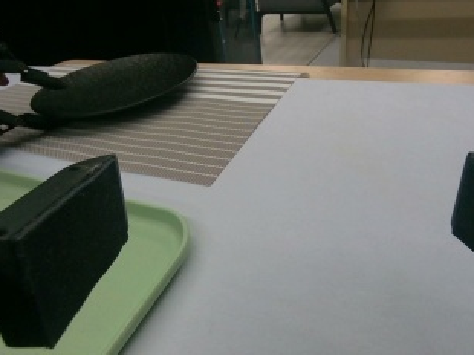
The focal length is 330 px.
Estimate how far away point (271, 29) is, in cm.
356.6
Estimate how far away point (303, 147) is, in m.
0.298
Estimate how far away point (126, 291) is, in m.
0.188
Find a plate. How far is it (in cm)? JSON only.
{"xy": [113, 83], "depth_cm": 46.3}
